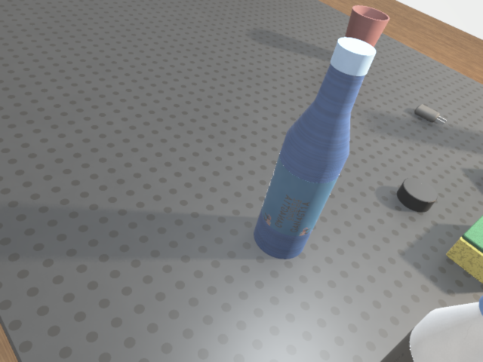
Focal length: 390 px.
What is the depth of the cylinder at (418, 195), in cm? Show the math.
True size ≈ 4.6 cm
Edges: (402, 185), (432, 205)
Size in pixels = √((432 - 402)² + (205 - 185)²) = 36 px
Depth = focal length × true size / size in pixels = 390 × 4.6 / 36 = 49.8 cm
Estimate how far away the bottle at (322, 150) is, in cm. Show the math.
True size ≈ 5.7 cm
Edges: (284, 138), (346, 158)
Size in pixels = √((346 - 284)² + (158 - 138)²) = 65 px
Depth = focal length × true size / size in pixels = 390 × 5.7 / 65 = 34.2 cm
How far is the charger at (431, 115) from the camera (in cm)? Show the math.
True size ≈ 5.9 cm
Edges: (415, 108), (445, 122)
Size in pixels = √((445 - 415)² + (122 - 108)²) = 33 px
Depth = focal length × true size / size in pixels = 390 × 5.9 / 33 = 69.7 cm
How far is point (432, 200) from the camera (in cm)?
52.4
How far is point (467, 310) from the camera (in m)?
0.24
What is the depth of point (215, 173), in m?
0.51
